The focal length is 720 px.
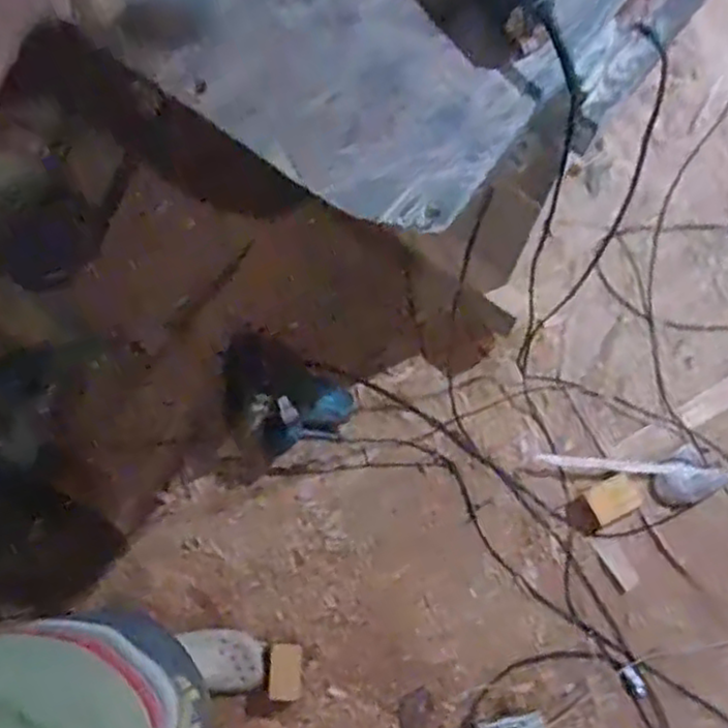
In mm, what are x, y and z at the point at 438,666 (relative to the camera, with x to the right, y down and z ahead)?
(137, 561, 1247)

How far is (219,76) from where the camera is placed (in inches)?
30.83

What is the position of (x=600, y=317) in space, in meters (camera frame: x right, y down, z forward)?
(0.472, -0.079, 1.479)

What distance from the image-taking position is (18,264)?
1192mm

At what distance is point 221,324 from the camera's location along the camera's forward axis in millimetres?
1414

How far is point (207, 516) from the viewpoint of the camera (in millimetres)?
1331

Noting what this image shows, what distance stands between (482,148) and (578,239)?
0.806 m

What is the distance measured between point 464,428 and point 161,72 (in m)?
0.851

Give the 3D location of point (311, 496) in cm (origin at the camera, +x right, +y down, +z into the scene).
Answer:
(-10.1, 26.1, 135.8)

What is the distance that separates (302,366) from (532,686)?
74.4 cm

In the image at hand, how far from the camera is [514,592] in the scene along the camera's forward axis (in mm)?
1295

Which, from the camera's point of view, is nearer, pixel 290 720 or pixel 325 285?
pixel 290 720

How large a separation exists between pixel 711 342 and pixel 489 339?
46.0cm

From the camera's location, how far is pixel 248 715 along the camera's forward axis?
46.89 inches

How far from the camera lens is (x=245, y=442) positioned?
1.387 metres

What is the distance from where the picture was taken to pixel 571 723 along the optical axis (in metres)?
1.194

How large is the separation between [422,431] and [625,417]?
1.326ft

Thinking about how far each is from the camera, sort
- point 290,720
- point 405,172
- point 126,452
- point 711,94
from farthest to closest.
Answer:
point 711,94
point 126,452
point 290,720
point 405,172

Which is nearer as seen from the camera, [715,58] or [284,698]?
[284,698]

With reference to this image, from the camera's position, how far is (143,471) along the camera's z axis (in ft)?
4.369

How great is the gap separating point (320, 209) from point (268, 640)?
78.5cm

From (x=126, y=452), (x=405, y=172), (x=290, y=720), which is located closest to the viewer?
(x=405, y=172)

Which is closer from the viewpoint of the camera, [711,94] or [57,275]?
[57,275]
